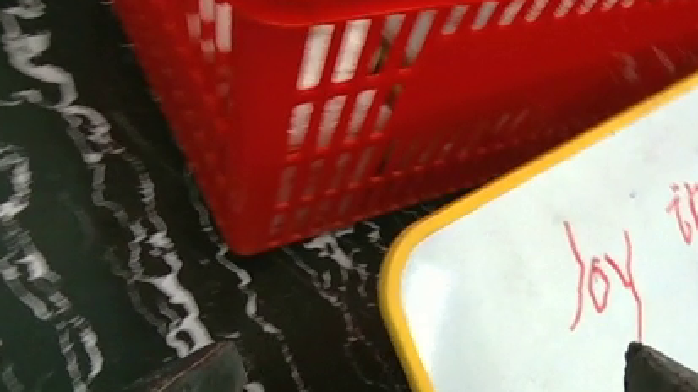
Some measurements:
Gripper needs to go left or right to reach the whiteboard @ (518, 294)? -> right
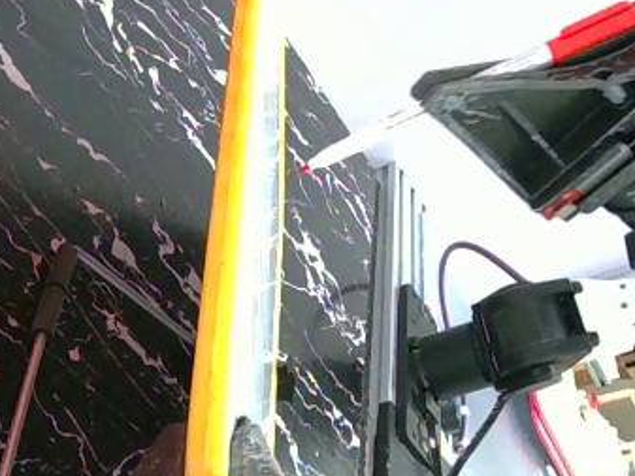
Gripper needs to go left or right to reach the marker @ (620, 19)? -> right
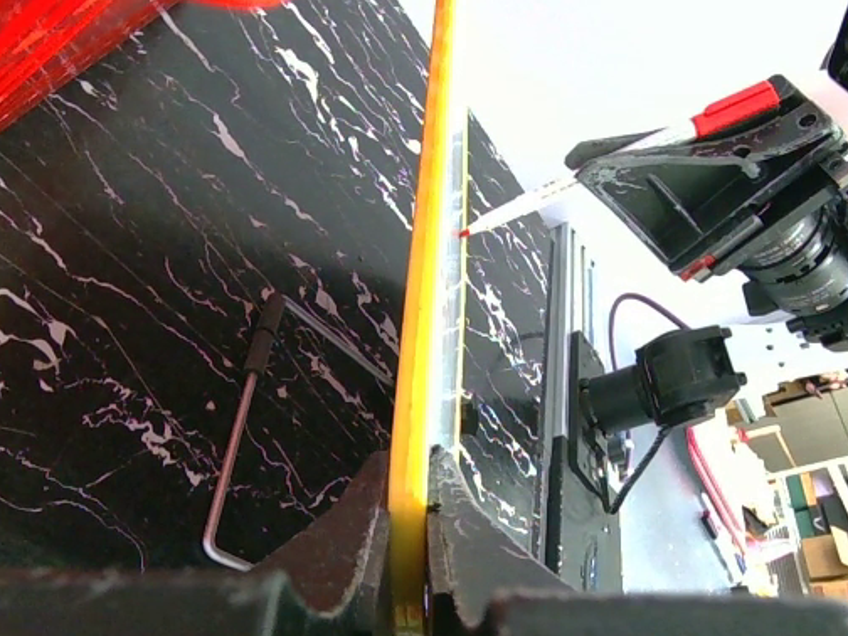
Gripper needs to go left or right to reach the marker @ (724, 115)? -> right
